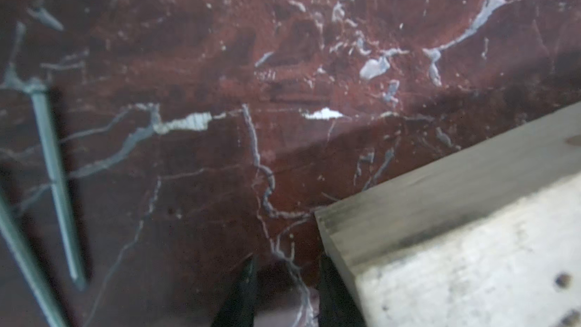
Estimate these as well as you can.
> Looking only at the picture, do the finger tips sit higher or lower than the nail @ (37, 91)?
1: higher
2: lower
2: lower
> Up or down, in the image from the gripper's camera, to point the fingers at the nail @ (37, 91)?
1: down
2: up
2: up
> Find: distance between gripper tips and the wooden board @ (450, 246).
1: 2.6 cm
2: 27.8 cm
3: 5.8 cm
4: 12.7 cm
3: 5.8 cm
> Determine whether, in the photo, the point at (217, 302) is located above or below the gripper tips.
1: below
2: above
1: below
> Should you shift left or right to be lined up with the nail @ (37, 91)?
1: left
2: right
1: left
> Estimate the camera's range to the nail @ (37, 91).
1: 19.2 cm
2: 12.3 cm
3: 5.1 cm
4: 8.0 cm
4: 8.0 cm
